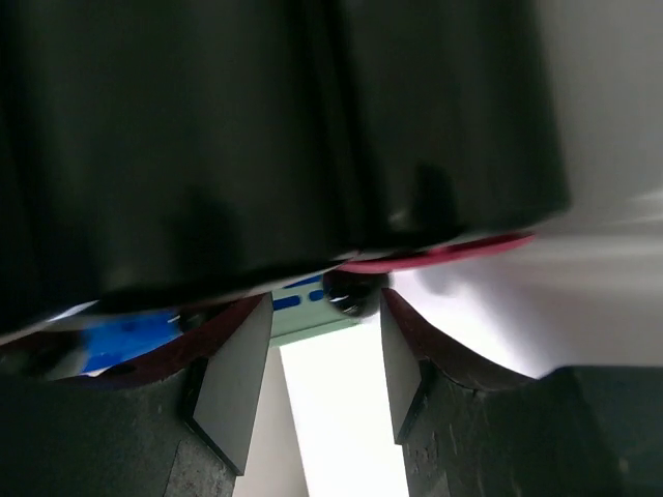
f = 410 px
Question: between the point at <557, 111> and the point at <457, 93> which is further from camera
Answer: the point at <557, 111>

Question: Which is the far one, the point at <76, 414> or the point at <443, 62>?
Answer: the point at <443, 62>

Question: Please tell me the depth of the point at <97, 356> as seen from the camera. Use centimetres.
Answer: 24.8 cm

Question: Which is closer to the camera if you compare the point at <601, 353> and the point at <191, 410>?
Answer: the point at <191, 410>

